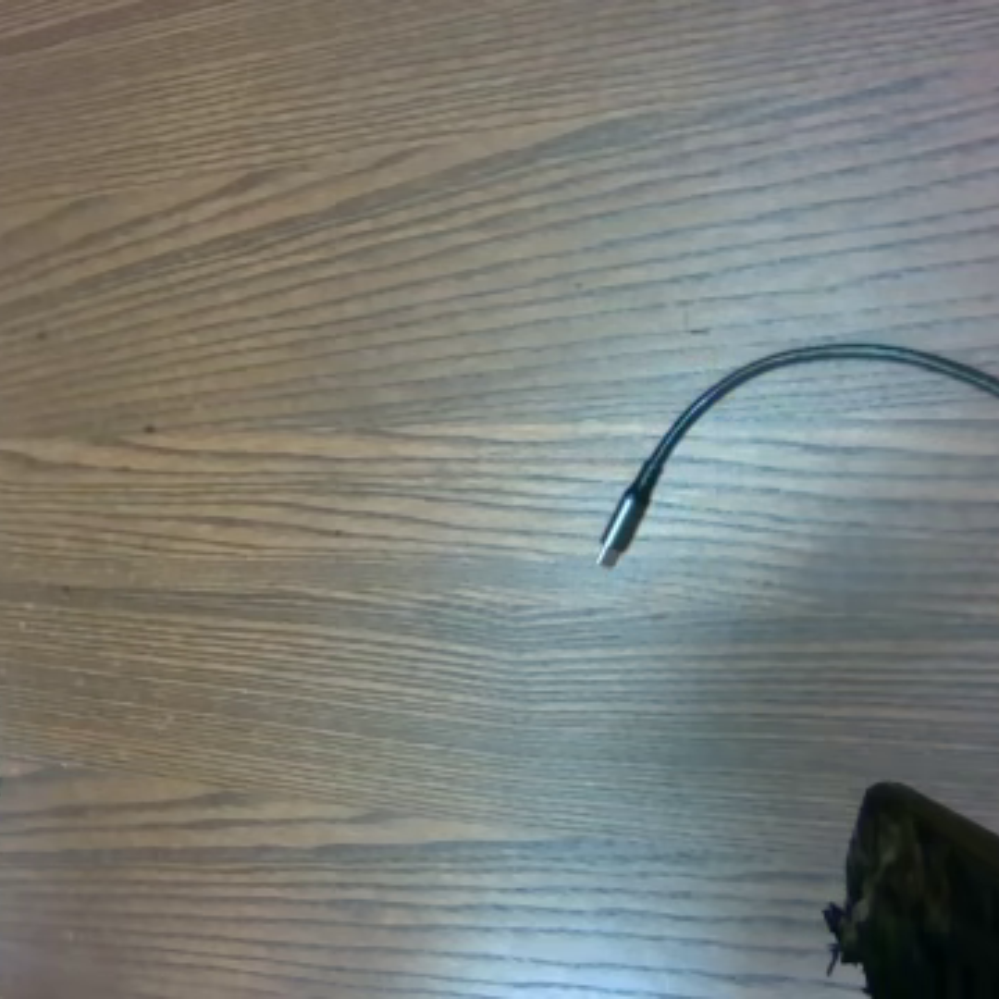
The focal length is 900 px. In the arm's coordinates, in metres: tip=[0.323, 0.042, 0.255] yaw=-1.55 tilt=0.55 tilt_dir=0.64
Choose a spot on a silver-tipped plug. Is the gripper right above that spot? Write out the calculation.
Silver-tipped plug: pixel (631, 509)
Spot straight below the gripper: (652, 597)
Offset right in the picture ≈ -0.008 m
Offset up in the picture ≈ 0.033 m
Picture right, in the arm's axes = (cos(yaw), sin(yaw)) = (cos(-1.55), sin(-1.55)) = (0.021, -1.000)
Picture up, in the arm's axes = (-sin(yaw), cos(yaw)) = (1.000, 0.021)
Move = offset right × picture right + offset up × picture up = -0.008 × (0.021, -1.000) + 0.033 × (1.000, 0.021) = (0.033, 0.009) m
Target = tip + move = (0.323, 0.042) + (0.033, 0.009) = (0.356, 0.051) m
Length of the move = √(0.033² + 0.009²) = 0.034 m
Lined up (within 0.02 m)? 0.034 ≥ 0.02, so no
